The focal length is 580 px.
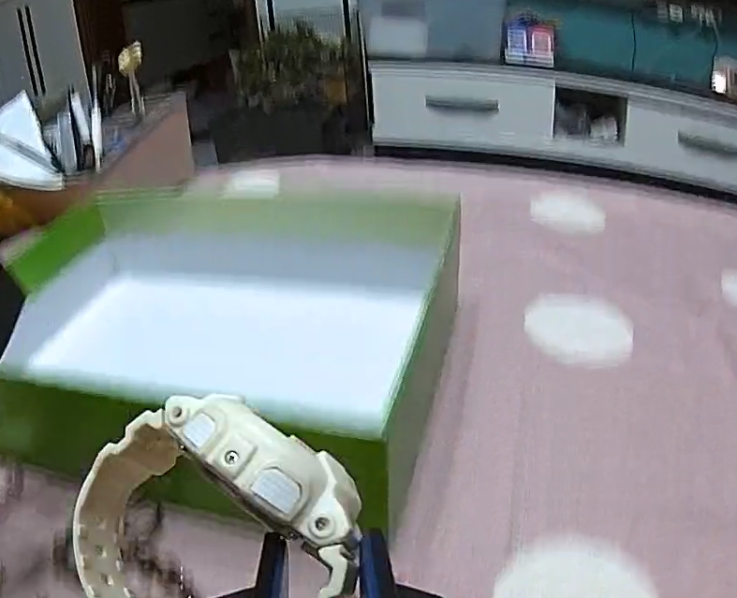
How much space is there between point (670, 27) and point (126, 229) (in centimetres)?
206.3

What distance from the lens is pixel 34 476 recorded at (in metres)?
0.259

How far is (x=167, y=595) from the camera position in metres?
0.201

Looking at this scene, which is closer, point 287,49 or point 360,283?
point 360,283

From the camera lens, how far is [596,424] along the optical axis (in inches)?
11.09

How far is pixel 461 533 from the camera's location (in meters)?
0.228

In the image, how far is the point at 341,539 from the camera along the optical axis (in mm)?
103

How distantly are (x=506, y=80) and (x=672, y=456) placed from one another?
168.4 centimetres

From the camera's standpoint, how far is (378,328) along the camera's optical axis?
0.357 meters

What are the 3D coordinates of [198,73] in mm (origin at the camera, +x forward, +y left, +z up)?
(3525, 1080, 1539)

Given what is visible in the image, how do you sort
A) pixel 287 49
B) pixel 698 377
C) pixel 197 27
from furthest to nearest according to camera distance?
pixel 197 27 → pixel 287 49 → pixel 698 377

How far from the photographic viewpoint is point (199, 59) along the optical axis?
11.517 ft

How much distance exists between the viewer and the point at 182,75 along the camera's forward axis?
3354mm

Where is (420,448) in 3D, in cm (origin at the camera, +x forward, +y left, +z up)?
(27.2, -2.5, -7.2)

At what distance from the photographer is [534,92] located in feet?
5.640

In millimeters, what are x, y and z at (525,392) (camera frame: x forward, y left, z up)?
(306, -87, -49)

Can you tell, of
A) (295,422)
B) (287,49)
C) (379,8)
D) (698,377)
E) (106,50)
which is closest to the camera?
(295,422)

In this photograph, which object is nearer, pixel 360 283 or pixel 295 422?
pixel 295 422

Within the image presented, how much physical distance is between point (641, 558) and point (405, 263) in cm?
23.1

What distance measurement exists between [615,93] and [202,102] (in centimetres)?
256.4

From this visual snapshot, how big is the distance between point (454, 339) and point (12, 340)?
0.949ft

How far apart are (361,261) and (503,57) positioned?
164.7 cm

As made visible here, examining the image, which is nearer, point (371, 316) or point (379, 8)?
point (371, 316)
